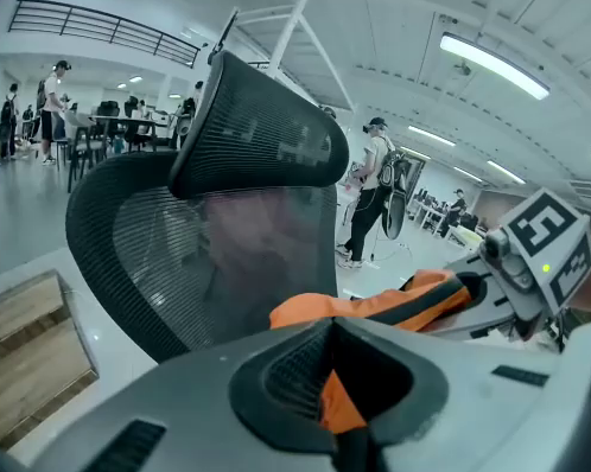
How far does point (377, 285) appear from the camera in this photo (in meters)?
1.80

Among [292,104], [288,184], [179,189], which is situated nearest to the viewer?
[179,189]

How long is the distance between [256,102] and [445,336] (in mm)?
336

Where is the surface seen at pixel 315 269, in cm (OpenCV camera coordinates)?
(5.4, 9.6, 49.7)

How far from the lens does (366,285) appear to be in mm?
1763

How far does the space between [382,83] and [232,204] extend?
3763mm

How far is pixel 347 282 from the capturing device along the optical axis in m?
1.74

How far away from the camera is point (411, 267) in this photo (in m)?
2.26

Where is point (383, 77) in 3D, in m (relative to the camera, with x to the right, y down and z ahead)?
(1.465, -2.848, 2.280)

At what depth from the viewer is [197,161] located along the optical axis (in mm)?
163

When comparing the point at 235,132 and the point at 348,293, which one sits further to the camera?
the point at 348,293

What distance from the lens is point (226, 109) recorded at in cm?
15.9

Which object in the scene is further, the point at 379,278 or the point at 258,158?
the point at 379,278

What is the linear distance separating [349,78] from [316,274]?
3.98 meters

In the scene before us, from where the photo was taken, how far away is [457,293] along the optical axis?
0.12 m

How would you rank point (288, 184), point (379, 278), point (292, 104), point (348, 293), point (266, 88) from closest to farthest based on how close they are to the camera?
point (266, 88) < point (292, 104) < point (288, 184) < point (348, 293) < point (379, 278)

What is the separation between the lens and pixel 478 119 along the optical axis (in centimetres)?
175.3

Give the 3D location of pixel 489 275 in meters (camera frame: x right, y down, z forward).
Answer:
(0.195, 0.044, 0.118)

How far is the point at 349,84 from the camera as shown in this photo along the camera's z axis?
2.96 m

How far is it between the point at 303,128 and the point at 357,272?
186.9 cm

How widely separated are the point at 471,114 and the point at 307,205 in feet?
12.53

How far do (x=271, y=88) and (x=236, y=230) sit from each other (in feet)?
0.73
